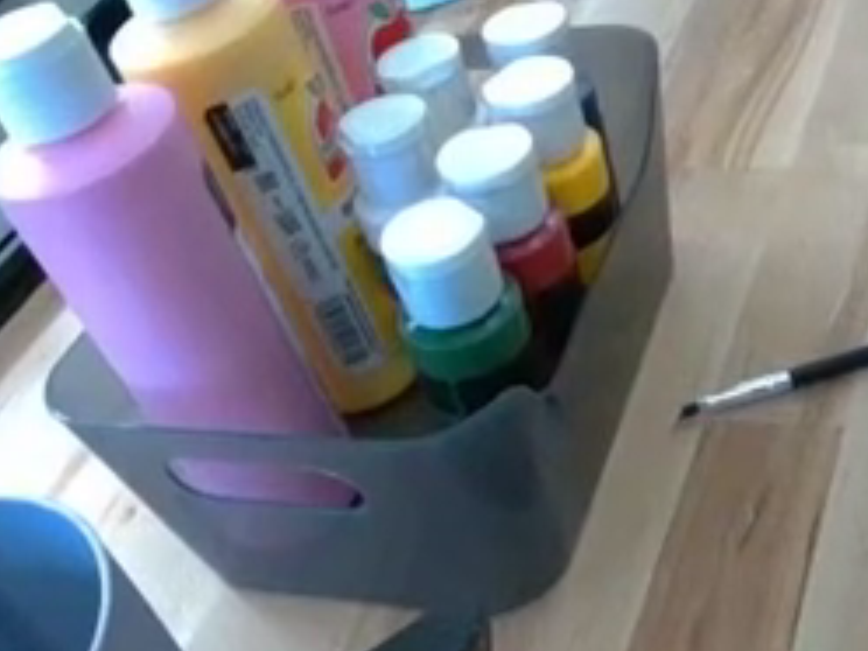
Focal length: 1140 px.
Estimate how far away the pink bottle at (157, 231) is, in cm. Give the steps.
Physical size ≈ 4.4 cm
Edges: (62, 287), (216, 197)
Size in the image = √((216 - 62)² + (287 - 197)²) = 178 px
Depth = focal length · physical size / size in the image = 1140 · 4.4 / 178 = 28.2 cm
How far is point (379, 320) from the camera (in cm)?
36.1
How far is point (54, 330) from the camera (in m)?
0.476
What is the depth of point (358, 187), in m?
0.327
